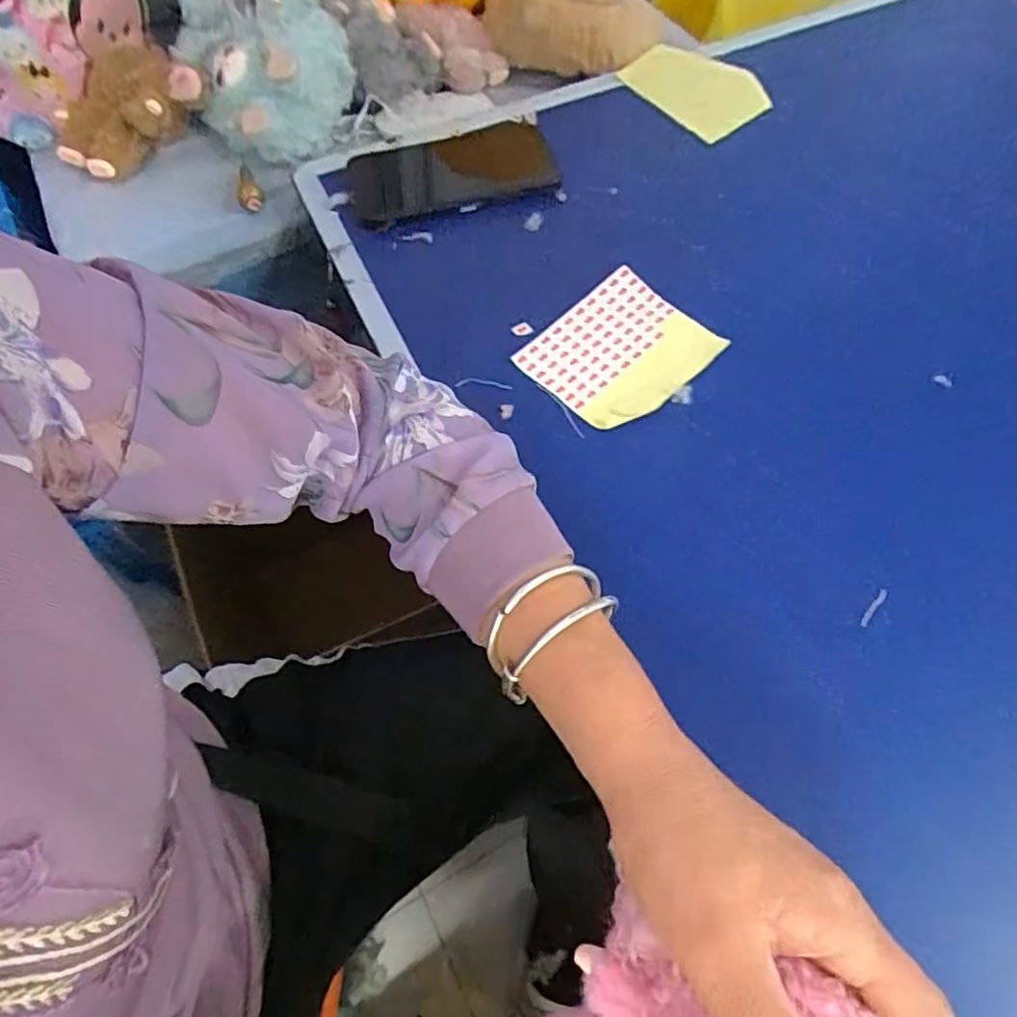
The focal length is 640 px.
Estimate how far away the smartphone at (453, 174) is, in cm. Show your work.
Edges: (348, 195), (550, 151)
True span across the view: about 17.1 cm
Apparent span = sqrt((550 - 348)^2 + (195 - 151)^2) = 207 px
Distance from the camera = focal length * true span / apparent span = 640 * 17.1 / 207 = 52.9 cm
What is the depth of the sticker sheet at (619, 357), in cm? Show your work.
Edges: (512, 360), (729, 341)
True span across the view: about 15.5 cm
Apparent span = sqrt((729 - 512)^2 + (360 - 341)^2) = 218 px
Distance from the camera = focal length * true span / apparent span = 640 * 15.5 / 218 = 45.5 cm
